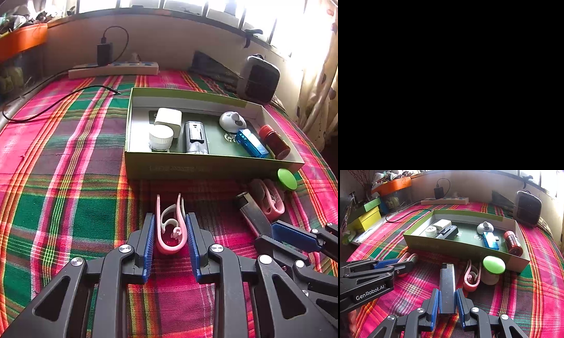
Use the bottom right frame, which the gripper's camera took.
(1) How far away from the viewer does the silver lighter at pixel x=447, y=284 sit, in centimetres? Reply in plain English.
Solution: From where the picture was taken, the silver lighter at pixel x=447, y=284 is about 12.6 cm away.
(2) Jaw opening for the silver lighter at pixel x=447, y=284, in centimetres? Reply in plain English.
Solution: The physical width of the silver lighter at pixel x=447, y=284 comes out to 2.0 cm.
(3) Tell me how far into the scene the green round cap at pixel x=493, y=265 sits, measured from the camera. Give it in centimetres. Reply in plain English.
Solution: Looking through the camera, the green round cap at pixel x=493, y=265 is about 11.9 cm away.
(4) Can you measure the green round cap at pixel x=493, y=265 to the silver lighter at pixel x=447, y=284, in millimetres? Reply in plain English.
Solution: The direct distance between the green round cap at pixel x=493, y=265 and the silver lighter at pixel x=447, y=284 works out to 67 mm.
